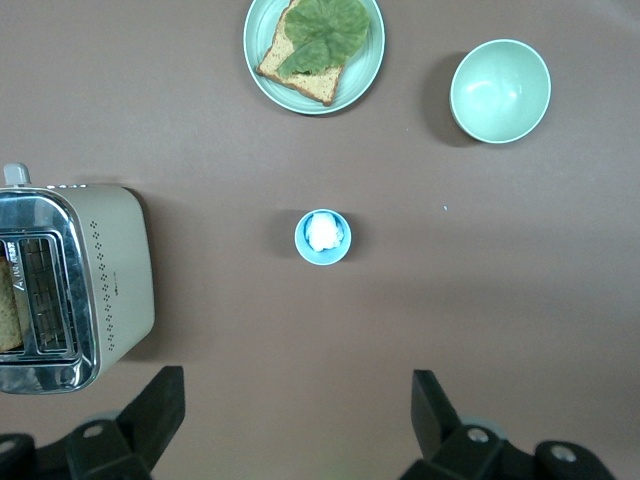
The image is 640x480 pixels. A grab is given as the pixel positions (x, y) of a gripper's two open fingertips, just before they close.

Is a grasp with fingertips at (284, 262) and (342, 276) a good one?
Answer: No

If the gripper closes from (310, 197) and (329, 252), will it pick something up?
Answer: No

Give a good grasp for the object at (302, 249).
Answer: [[293, 233], [350, 249]]

